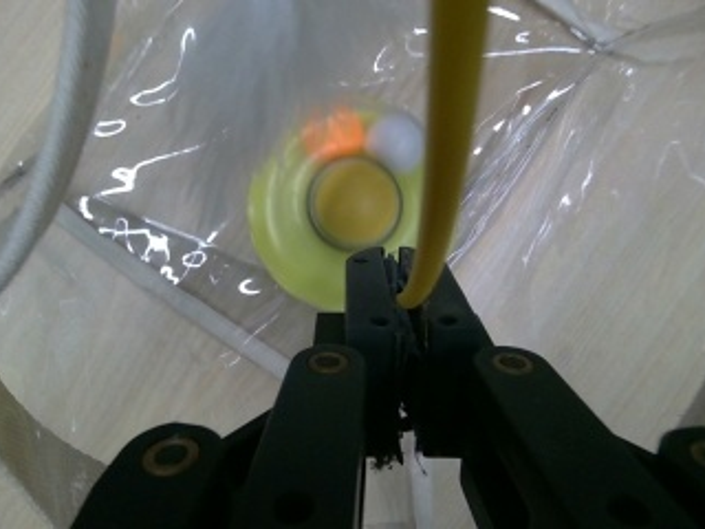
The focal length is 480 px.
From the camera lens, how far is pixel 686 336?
26.5 cm

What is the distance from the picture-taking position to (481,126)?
25.5cm

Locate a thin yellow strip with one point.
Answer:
(452, 133)

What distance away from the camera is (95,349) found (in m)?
0.24

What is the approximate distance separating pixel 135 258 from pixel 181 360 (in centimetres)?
5.7

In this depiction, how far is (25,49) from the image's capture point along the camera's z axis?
0.24 meters

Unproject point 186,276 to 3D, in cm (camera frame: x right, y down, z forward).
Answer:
(-8.5, 0.6, 24.3)

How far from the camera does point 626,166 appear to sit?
261 millimetres

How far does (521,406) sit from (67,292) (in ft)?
0.80

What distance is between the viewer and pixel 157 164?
0.800 feet

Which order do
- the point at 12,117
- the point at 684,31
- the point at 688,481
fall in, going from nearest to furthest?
1. the point at 688,481
2. the point at 12,117
3. the point at 684,31

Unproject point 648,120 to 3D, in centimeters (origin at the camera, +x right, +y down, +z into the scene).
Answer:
(16.3, -7.9, 26.2)

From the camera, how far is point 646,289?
0.863ft

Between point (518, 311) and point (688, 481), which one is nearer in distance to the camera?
point (688, 481)

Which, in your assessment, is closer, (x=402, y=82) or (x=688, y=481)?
(x=688, y=481)

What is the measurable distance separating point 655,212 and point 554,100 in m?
0.08

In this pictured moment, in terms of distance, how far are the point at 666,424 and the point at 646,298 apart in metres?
0.07

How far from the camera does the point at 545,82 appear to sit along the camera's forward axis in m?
0.26
